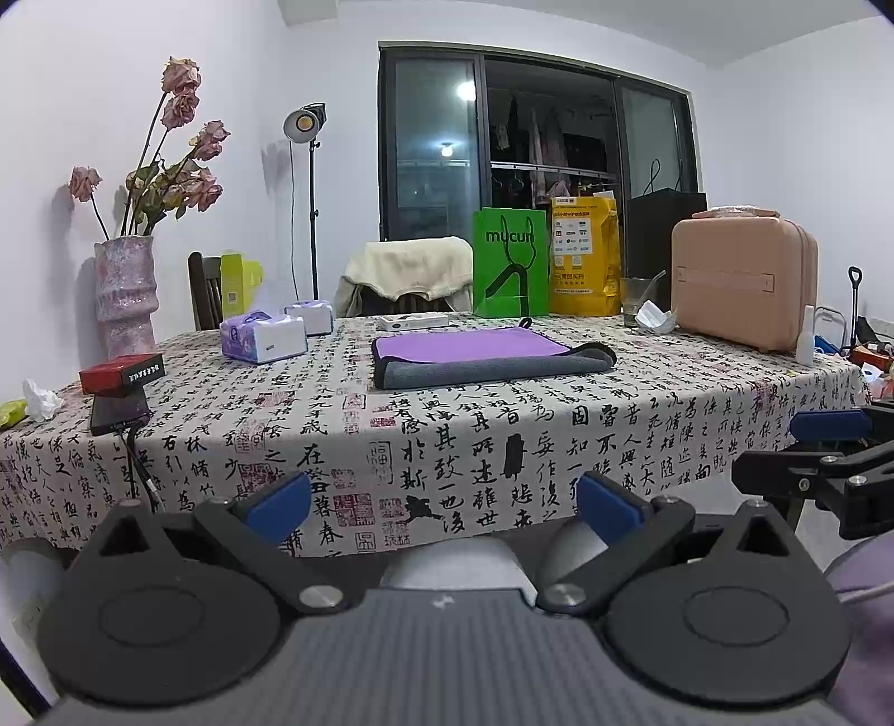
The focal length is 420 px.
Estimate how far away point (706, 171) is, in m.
2.47
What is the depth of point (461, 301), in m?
1.85
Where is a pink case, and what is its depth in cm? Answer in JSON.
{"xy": [740, 282], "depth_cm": 59.1}
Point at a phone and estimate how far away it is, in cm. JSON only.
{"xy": [119, 410], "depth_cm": 35.4}
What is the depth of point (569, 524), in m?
0.40
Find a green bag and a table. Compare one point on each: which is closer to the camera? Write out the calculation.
Green bag: at (510, 262), depth ≈ 98.0 cm
Table: at (503, 440), depth ≈ 36.6 cm
Compare the depths: 36.6 < 98.0
Closer: table
